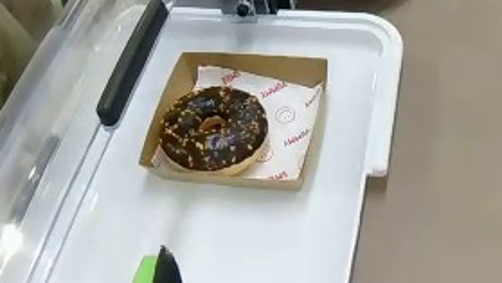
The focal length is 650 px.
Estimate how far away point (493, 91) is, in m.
0.579
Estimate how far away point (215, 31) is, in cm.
63.8
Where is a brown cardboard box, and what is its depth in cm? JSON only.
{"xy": [304, 71], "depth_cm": 59.1}
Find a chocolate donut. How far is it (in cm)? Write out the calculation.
Location: (216, 128)
Edges: (163, 124), (267, 135)
Span in the image = √((267 − 163)² + (135 − 124)²) = 105 px
Real span ≈ 9.0 cm
Depth = focal length × real span / span in the image = 650 × 9.0 / 105 = 55.7 cm
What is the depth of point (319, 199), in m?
0.512
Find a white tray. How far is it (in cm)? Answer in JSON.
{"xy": [263, 255], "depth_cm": 48.1}
